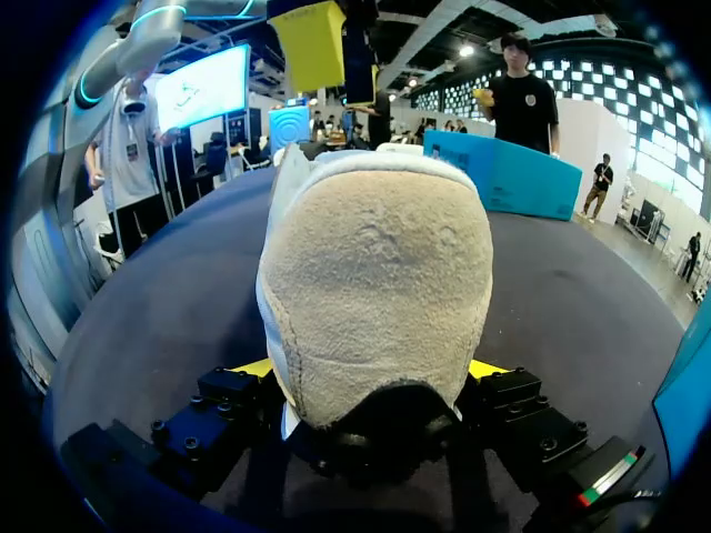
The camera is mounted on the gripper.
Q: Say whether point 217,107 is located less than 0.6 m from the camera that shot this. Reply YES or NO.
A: NO.
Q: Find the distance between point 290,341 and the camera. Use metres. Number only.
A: 0.057
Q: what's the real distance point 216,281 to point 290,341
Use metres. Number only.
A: 0.195
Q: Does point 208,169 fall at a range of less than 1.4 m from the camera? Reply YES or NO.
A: NO.
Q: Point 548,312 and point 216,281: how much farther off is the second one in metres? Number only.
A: 0.027
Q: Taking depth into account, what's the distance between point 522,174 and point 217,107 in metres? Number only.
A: 2.187
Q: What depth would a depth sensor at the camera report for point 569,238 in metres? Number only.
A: 0.328
